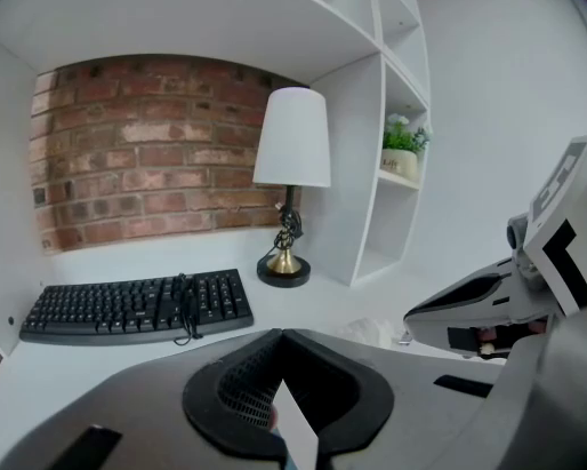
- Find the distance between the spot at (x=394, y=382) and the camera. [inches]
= 1.9
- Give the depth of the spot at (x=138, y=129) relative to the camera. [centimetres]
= 28.1
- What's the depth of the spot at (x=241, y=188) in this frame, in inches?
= 18.7
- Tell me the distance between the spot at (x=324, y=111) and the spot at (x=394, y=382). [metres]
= 0.374
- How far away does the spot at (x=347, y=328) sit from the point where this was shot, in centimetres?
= 25.3
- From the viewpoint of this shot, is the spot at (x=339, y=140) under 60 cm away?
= Yes.
